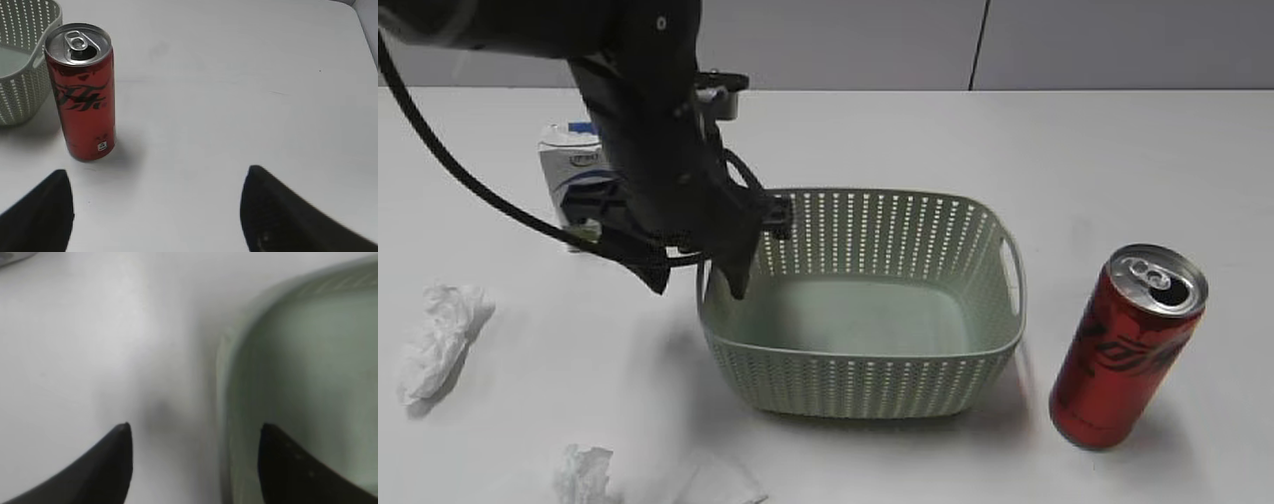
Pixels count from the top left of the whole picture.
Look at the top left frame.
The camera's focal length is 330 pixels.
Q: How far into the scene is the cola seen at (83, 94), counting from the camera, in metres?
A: Roughly 0.277m from the viewpoint.
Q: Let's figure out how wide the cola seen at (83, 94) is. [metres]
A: Somewhere near 0.053m.
